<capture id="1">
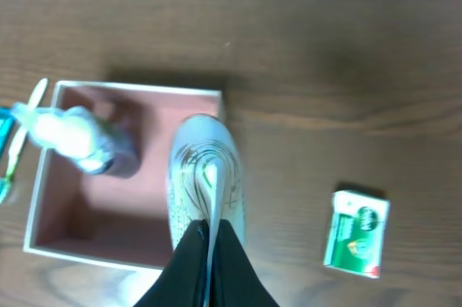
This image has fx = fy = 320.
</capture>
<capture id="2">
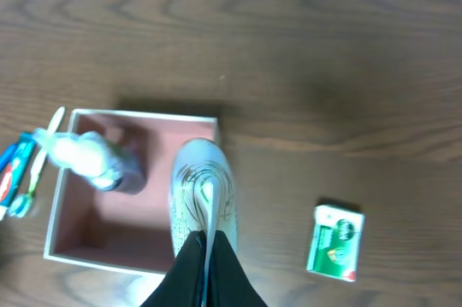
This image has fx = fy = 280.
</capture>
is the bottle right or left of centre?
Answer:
left
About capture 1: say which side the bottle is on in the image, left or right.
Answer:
left
